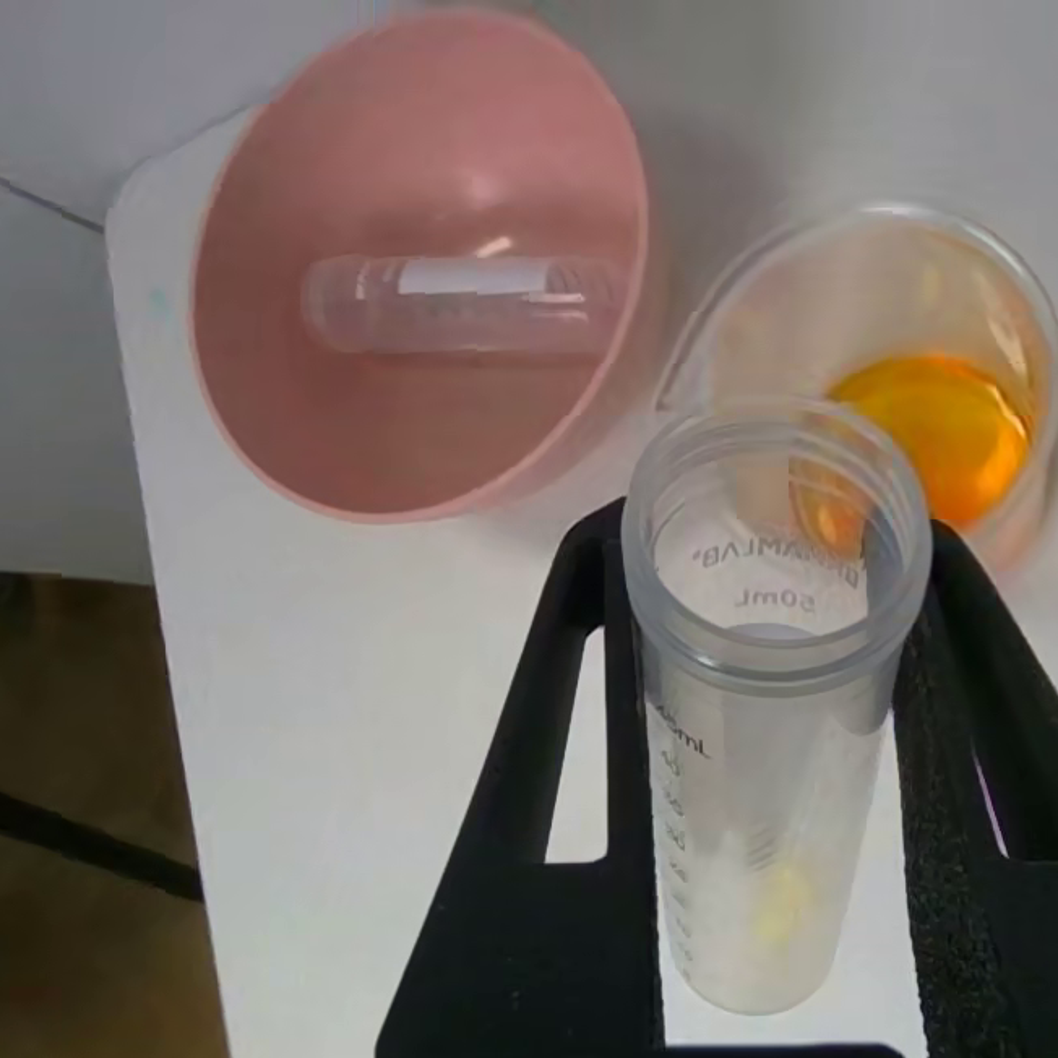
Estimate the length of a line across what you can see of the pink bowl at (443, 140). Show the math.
True span ≈ 13.9 cm
Edge pixels: (193, 279), (648, 252)
Apparent span = √((648 - 193)² + (279 - 252)²) = 456 px
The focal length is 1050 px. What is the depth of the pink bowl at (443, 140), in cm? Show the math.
Distance = focal length · true span / apparent span = 1050 · 13.9 / 456 = 32.0 cm
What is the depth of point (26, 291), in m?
0.49
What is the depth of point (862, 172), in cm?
32.9
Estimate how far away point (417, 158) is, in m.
0.34
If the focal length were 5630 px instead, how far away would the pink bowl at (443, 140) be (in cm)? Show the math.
Distance = focal length · true span / apparent span = 5630 · 13.9 / 456 = 171.6 cm
